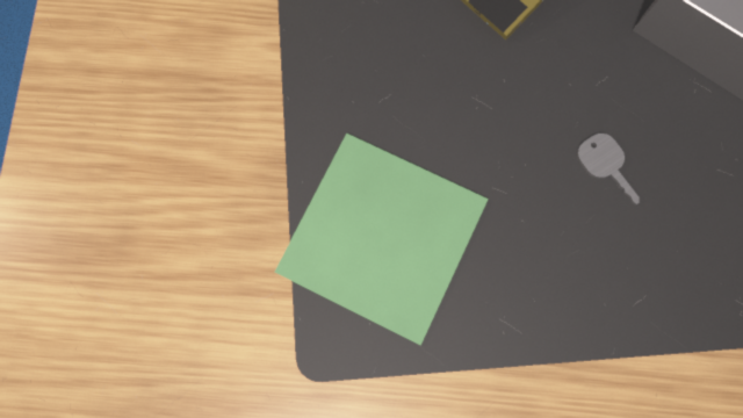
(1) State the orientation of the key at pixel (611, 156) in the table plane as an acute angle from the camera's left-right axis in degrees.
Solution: approx. 57°
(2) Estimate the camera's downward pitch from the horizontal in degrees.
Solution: approx. 79°
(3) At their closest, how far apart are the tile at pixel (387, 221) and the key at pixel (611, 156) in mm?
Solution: approx. 67 mm
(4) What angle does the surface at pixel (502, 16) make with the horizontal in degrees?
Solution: approx. 14°
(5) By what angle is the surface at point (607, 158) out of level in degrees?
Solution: approx. 0°
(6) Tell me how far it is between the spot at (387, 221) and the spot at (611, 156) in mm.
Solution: approx. 155 mm
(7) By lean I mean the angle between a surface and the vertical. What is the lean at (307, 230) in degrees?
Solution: approx. 90°
